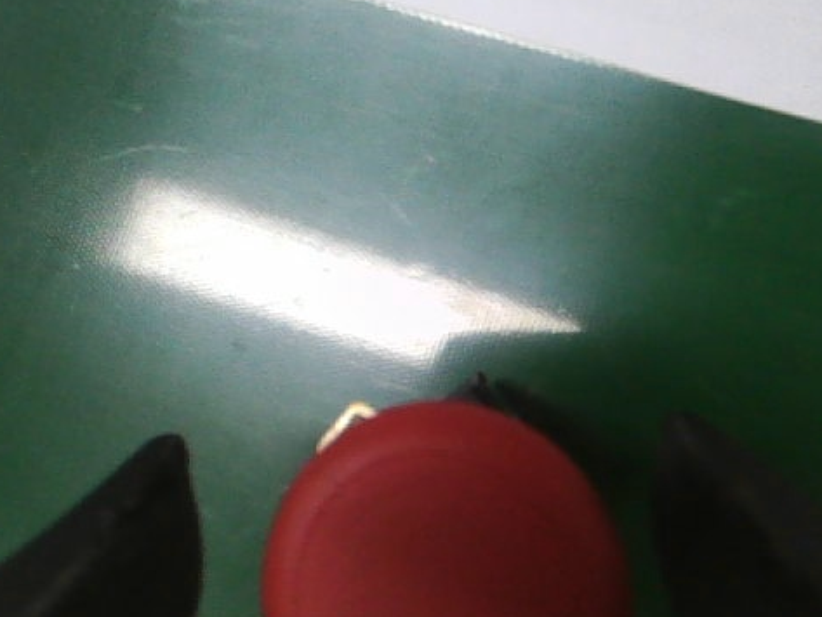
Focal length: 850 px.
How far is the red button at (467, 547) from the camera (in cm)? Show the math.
Physical size: about 3.9 cm
Edges: (266, 547), (621, 547)
Apparent size = 621 - 266 = 355 px
Distance from the camera = focal length * physical size / apparent size = 850 * 3.9 / 355 = 9.3 cm
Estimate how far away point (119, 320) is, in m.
0.172
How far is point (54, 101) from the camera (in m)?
0.181
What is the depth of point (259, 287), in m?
0.170
